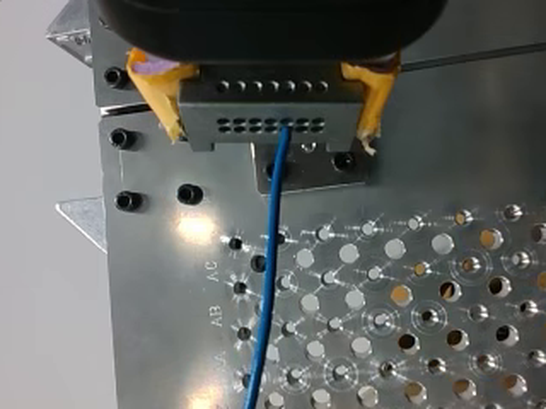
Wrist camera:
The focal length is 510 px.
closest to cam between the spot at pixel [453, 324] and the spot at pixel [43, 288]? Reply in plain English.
The nearer one is the spot at pixel [453, 324].

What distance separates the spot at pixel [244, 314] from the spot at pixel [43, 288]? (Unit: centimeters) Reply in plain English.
Around 11.3 cm.

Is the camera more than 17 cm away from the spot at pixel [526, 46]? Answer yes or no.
yes

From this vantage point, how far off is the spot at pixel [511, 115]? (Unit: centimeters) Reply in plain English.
The camera is 22.1 cm from the spot at pixel [511, 115].

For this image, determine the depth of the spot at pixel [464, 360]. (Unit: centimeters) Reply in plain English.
21.6 cm.

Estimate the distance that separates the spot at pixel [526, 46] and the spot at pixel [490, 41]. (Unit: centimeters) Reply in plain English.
I'd say 1.6 cm.

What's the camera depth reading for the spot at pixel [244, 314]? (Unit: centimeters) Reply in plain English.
The camera is 23.1 cm from the spot at pixel [244, 314].

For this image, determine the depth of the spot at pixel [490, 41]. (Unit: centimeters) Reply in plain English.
Approximately 22.4 cm.

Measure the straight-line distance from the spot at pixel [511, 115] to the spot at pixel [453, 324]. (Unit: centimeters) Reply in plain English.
Estimated: 9.3 cm.

